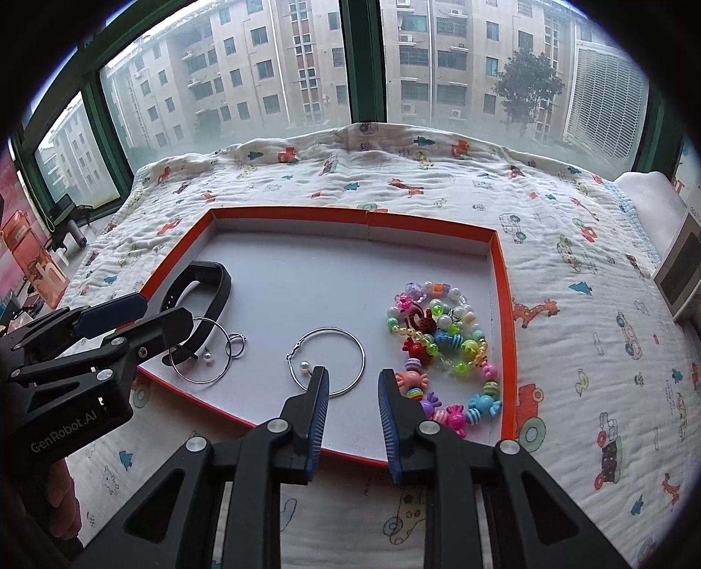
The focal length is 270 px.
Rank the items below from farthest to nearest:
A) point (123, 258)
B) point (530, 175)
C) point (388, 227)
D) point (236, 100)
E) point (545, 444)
1. point (236, 100)
2. point (530, 175)
3. point (123, 258)
4. point (388, 227)
5. point (545, 444)

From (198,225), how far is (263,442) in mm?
265

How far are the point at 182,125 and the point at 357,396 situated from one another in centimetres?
59.1

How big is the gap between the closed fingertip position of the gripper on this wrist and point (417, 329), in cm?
6.3

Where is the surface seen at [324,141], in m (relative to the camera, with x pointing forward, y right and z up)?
(0.365, -0.043, 0.252)

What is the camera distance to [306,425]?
7.7 cm

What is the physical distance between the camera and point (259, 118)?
381mm

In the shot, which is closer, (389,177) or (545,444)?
(545,444)

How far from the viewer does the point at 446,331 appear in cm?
16.6

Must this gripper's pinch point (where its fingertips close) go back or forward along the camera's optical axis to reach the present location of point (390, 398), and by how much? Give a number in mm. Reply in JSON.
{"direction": "back", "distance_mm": 39}

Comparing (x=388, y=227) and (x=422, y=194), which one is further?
(x=422, y=194)

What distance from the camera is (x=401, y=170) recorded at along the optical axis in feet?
1.06

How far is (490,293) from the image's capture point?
0.19 m

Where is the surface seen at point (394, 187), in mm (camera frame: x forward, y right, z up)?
(302, 52, 139)

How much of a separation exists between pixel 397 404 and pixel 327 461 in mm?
77

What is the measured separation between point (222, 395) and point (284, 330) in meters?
0.07

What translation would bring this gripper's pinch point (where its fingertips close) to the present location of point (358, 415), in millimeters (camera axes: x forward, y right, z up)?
(19, 3, -29)

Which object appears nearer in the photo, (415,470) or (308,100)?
(415,470)

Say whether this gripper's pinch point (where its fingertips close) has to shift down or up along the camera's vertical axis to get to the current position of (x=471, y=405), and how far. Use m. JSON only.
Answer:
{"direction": "down", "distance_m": 0.023}

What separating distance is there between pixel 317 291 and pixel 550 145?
0.50 metres

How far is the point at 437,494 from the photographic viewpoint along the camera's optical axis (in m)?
0.05

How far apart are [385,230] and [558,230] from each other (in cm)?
21.1

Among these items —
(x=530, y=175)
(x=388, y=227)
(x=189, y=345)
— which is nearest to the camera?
(x=189, y=345)

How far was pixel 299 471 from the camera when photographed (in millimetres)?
63

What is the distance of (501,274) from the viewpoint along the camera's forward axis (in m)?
0.18

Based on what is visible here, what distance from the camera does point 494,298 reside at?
0.602 ft

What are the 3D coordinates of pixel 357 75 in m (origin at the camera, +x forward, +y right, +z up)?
(0.288, 0.008, 0.331)
